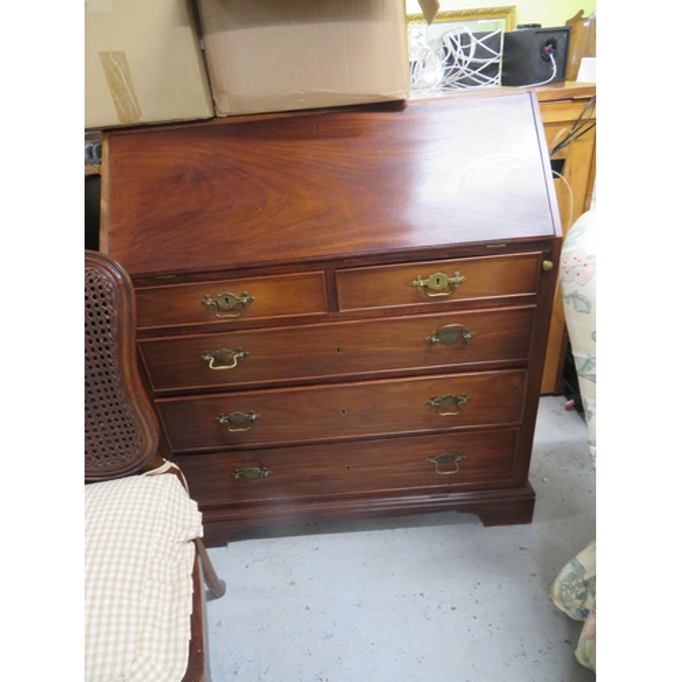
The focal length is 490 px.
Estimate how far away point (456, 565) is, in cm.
123.4
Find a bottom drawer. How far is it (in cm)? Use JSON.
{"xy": [353, 469], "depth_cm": 122.9}
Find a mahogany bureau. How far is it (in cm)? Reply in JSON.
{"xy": [343, 303], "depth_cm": 102.6}
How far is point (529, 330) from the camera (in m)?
1.05
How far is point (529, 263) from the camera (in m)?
0.99
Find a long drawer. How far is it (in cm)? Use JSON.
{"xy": [338, 349], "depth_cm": 107.0}
